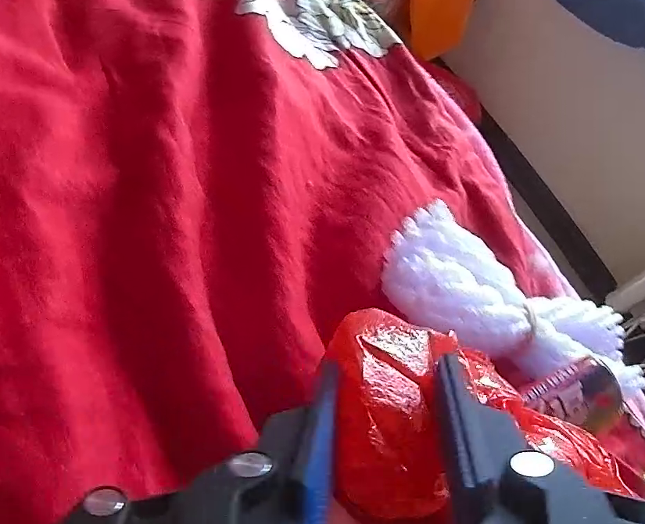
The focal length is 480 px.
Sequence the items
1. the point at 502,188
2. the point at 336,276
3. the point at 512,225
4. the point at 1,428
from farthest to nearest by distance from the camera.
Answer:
the point at 502,188 → the point at 512,225 → the point at 336,276 → the point at 1,428

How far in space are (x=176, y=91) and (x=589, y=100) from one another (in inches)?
54.70

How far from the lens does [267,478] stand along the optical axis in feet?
0.25

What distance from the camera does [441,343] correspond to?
0.13 m

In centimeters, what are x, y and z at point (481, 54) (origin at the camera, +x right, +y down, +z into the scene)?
(50.3, -68.0, 140.3)

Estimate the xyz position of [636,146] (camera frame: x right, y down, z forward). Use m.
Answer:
(0.903, -0.341, 1.156)

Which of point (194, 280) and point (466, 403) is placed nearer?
point (466, 403)

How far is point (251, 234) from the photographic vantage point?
7.06 inches

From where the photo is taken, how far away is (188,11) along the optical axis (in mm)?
241

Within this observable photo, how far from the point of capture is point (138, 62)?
0.20m

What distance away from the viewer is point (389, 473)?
0.345ft

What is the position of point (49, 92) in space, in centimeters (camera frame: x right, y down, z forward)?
(-11.8, -7.0, 17.2)

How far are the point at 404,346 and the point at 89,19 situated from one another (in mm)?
226

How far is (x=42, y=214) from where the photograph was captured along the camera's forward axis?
13.6cm

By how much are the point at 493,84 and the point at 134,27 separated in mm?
1437

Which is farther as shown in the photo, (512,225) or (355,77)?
(355,77)

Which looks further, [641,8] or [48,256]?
[641,8]

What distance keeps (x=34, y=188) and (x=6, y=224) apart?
0.059ft

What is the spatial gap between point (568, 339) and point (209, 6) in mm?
270

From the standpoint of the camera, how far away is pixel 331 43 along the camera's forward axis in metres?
0.32

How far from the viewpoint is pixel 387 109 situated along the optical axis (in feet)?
0.94

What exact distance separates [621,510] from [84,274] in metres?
0.15

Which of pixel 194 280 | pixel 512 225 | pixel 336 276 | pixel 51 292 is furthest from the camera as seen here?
pixel 512 225
